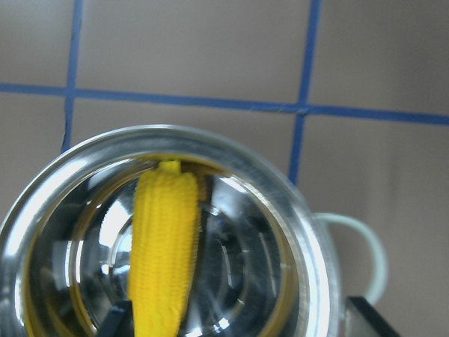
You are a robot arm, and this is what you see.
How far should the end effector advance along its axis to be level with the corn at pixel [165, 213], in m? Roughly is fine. Around 0.11 m
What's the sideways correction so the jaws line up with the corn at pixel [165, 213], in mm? Left: 48 mm
